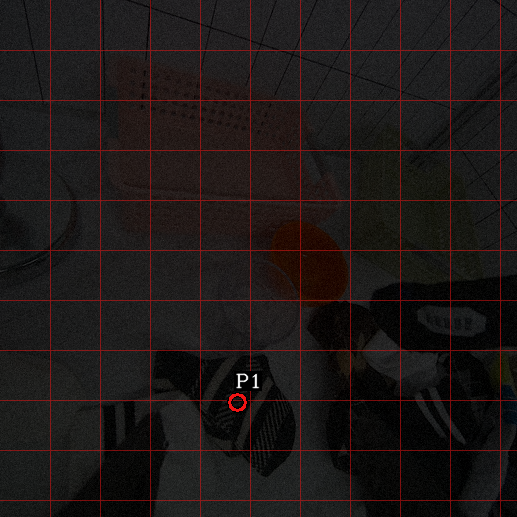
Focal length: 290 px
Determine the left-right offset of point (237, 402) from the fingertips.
1.1 cm to the left.

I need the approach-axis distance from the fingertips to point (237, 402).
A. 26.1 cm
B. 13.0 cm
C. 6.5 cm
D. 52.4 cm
B.

